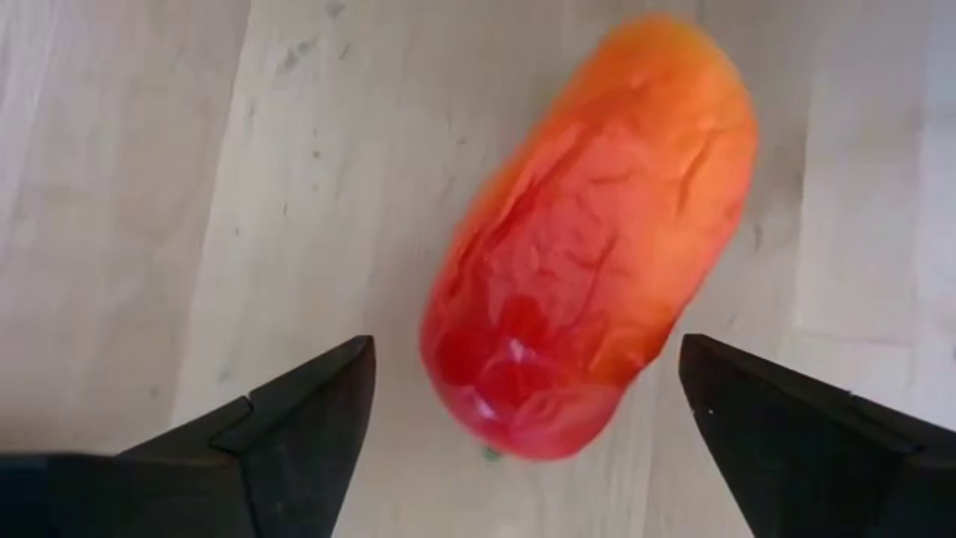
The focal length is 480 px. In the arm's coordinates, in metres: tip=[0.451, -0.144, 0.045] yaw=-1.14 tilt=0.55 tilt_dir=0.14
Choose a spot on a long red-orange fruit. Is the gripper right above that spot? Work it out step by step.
Long red-orange fruit: pixel (590, 247)
Going straight down, the gripper lands at: (526, 354)
Gap right in the image ≈ 0.010 m
Gap up in the image ≈ 0.022 m
Image right, in the arm's axes = (cos(yaw), sin(yaw)) = (cos(-1.14), sin(-1.14)) = (0.418, -0.909)
Image up, in the arm's axes = (-sin(yaw), cos(yaw)) = (0.909, 0.418)
Move = gap right × image right + gap up × image up = 0.010 × (0.418, -0.909) + 0.022 × (0.909, 0.418) = (0.024, 0.000) m
Target = tip + move = (0.451, -0.144) + (0.024, 0.000) = (0.475, -0.144) m
Length of the move = √(0.024² + 0.000²) = 0.024 m
Lined up (within 0.02 m)? 0.024 ≥ 0.02, so no
